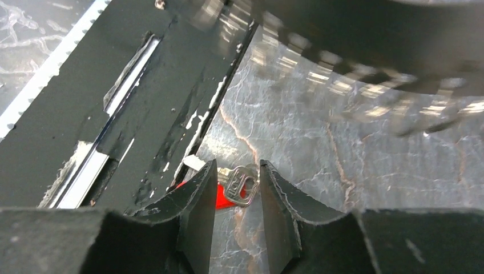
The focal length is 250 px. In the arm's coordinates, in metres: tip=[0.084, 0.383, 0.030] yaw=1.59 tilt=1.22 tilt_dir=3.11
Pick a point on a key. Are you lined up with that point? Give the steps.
Key: at (237, 179)
Where the gripper would land if lowered vertically: (234, 172)
Offset right in the picture ≈ 0.002 m
Offset up in the picture ≈ -0.005 m
Picture right, in the arm's axes = (cos(yaw), sin(yaw)) = (cos(1.59), sin(1.59)) = (-0.019, 1.000)
Picture up, in the arm's axes = (-sin(yaw), cos(yaw)) = (-1.000, -0.019)
Move = offset right × picture right + offset up × picture up = 0.002 × (-0.019, 1.000) + (-0.005) × (-1.000, -0.019) = (0.005, 0.002) m
Goal = tip + move = (0.084, 0.383) + (0.005, 0.002) = (0.089, 0.385) m
Length of the move = √(0.005² + 0.002²) = 0.005 m
Lined up (within 0.02 m)? 0.005 < 0.02, so yes
